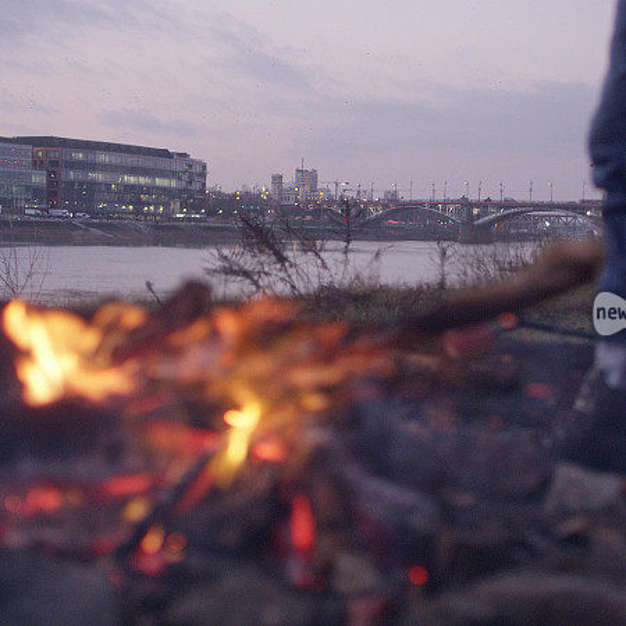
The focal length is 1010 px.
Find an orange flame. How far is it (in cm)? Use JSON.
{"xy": [198, 366], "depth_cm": 134.6}
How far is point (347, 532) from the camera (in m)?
1.215
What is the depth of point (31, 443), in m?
1.284
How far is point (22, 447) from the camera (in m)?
1.288
